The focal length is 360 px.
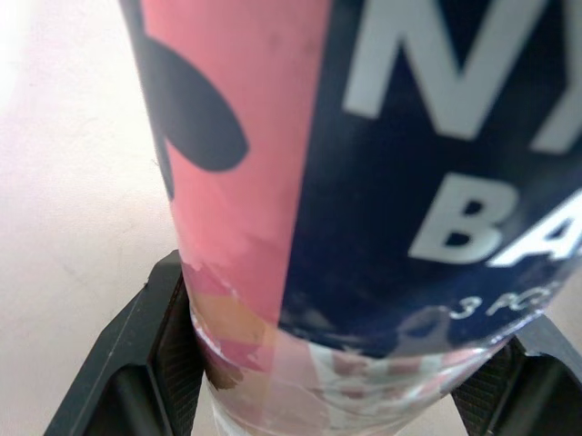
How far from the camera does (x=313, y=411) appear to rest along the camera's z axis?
0.061m

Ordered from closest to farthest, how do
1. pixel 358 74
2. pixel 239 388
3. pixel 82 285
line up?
pixel 358 74 → pixel 239 388 → pixel 82 285

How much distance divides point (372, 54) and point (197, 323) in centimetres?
5.3

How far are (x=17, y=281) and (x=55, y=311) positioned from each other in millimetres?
15

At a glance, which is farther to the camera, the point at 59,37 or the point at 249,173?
the point at 59,37

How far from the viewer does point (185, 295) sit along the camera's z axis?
0.068 metres

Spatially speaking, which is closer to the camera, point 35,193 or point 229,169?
point 229,169

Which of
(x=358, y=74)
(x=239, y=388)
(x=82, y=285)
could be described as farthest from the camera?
(x=82, y=285)

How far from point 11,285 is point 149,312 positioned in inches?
3.00

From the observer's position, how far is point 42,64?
0.133 meters

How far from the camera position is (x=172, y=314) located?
6.3cm

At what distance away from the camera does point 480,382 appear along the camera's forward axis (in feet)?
0.218

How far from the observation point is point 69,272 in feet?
0.371

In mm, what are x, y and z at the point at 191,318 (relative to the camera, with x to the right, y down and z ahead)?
(-19, 19, 68)

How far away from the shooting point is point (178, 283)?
68 mm

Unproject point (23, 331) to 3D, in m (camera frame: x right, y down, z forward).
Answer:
(-0.081, 0.034, 0.105)

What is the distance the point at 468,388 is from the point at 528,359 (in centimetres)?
1.6

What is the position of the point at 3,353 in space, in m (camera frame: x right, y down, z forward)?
(-0.084, 0.040, 0.103)

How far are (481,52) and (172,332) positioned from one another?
6.1 cm

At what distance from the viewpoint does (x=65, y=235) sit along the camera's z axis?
11.7cm

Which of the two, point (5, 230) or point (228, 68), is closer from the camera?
point (228, 68)

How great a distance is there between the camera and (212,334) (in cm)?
6.2
